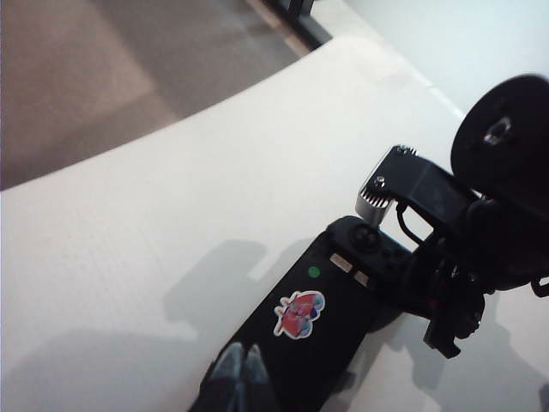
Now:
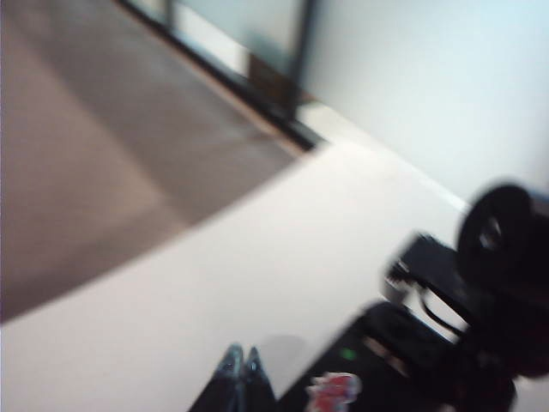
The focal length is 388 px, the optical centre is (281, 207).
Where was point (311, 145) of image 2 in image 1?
[320, 44]
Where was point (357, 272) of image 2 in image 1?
[338, 187]
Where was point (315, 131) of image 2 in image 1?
[324, 30]
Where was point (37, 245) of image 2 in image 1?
[21, 123]
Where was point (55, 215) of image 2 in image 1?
[39, 94]
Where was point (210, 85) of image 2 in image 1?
out of view
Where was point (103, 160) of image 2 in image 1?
[90, 37]
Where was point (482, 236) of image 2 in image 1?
moved
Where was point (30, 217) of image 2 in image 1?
[13, 93]
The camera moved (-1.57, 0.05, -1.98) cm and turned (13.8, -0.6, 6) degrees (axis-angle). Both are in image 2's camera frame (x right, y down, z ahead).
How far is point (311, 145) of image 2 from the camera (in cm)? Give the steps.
Match in image 1: (320, 44)
Lens distortion: small
Without the rotation = (320, 44) rotated by (-13.8, 0.6, -6) degrees = (310, 142)
Shift in y = 142 - 145 = -3 px, too small to triangulate
Estimated depth ≈ 184.4 cm
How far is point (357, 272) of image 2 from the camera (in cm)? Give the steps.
Match in image 1: (338, 187)
Lens distortion: small
Without the rotation = (338, 187) rotated by (-13.8, 0.6, -6) degrees = (346, 275)
Shift in x = 346 - 357 = -11 px
Pixels from centre = 346 - 281 = 65 px
Depth = (focal length × move right - pixels from centre × move ahead) / shift = (388 × (-1.57) - 65 × (-1.98)) / (-11) = (-609.16 - (-128.7)) / (-11) = -480.46 / (-11) = 43.7 cm
